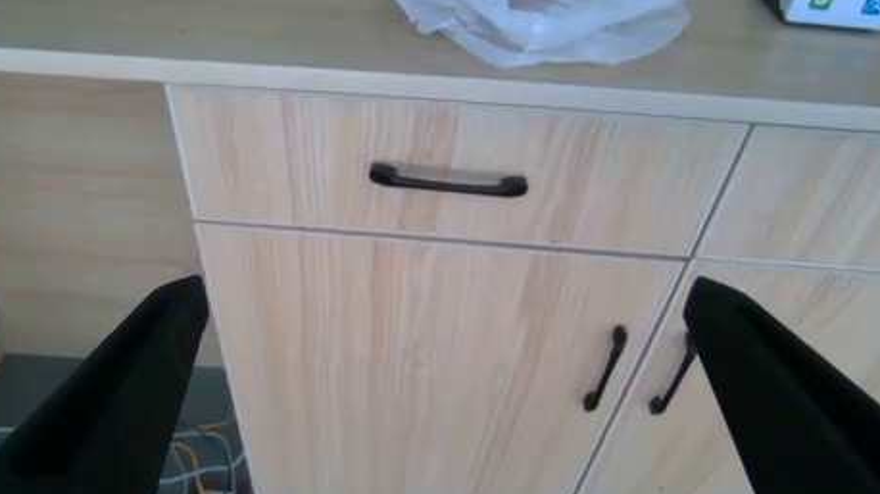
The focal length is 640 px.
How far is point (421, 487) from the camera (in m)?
0.866
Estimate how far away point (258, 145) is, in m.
0.508
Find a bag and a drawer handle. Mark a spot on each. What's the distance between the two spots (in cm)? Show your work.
Bag: at (523, 12), depth ≈ 43.9 cm
Drawer handle: at (510, 187), depth ≈ 51.3 cm
Offset across the image ≈ 10.7 cm
Depth offset = 51.3 − 43.9 = 7.4 cm
Straight-line distance = √(offset across the image² + depth offset²) = √(10.7² + 7.4²) = 13.0 cm
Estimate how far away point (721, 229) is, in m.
0.542
